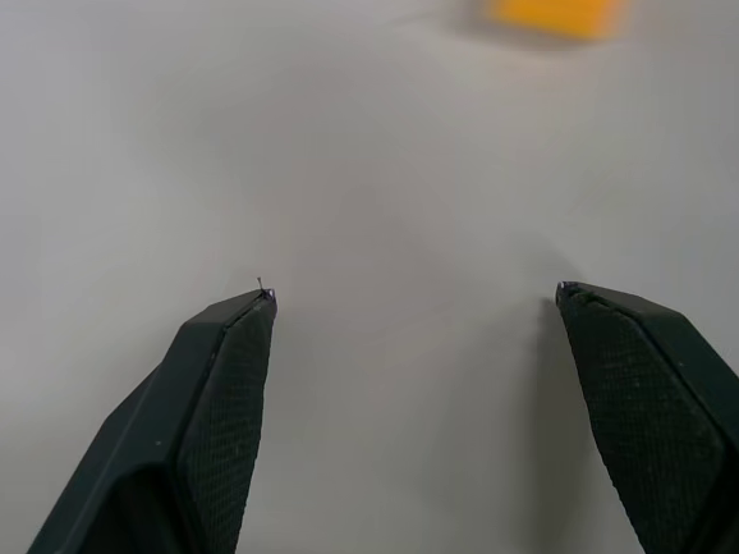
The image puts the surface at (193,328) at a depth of 7.7 centimetres.
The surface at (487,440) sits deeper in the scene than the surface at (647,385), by 2.4 centimetres.
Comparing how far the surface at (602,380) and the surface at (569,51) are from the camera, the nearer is the surface at (602,380).
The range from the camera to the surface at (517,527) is 8.5 centimetres.
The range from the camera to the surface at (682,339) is 6.8 centimetres.
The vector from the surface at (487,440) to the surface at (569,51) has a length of 9.8 centimetres.
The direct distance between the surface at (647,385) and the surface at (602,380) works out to 1.3 centimetres.
